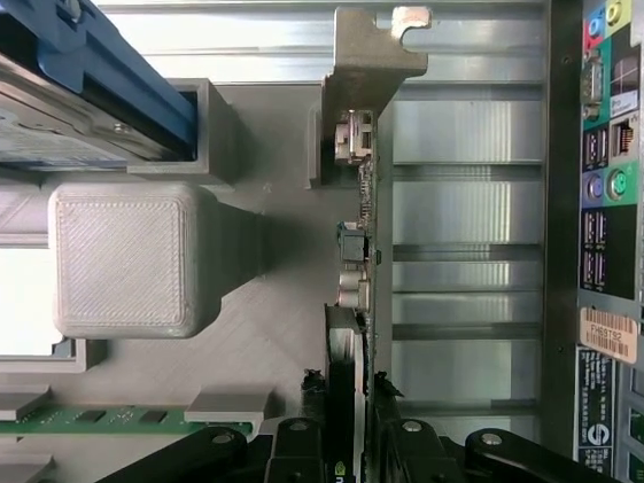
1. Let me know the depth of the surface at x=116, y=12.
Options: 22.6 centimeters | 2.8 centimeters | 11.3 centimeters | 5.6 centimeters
22.6 centimeters
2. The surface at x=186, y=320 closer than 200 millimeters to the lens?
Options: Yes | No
Yes
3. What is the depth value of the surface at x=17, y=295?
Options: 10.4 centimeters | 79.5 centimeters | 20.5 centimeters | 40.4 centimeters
20.5 centimeters
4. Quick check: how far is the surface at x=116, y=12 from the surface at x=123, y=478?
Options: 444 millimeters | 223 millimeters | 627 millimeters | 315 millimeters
223 millimeters
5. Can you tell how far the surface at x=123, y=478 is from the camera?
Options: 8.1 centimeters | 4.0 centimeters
8.1 centimeters
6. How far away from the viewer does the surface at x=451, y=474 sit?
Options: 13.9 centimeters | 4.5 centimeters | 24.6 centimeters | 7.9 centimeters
7.9 centimeters
